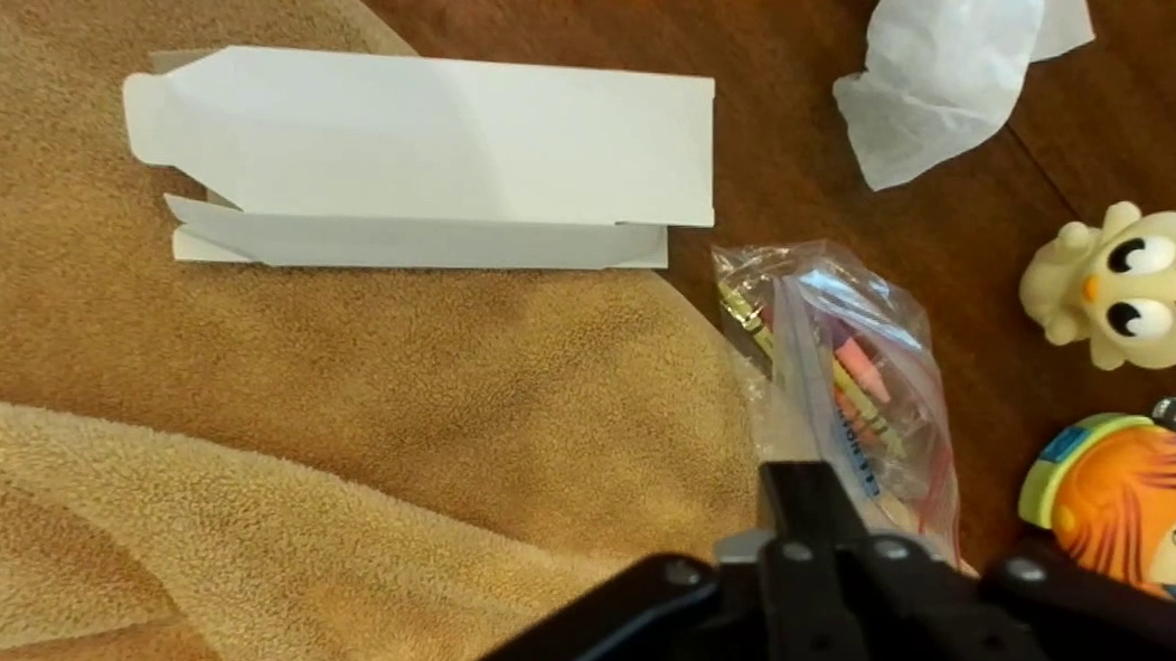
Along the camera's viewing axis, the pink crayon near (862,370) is 35.5cm out.
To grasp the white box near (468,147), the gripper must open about 7.4cm.
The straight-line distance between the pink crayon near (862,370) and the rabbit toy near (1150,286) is 11.1cm.
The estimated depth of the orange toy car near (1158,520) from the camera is 37.3cm.
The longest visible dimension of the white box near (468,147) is 19.5cm.
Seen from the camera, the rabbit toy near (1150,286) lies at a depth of 30.5cm.
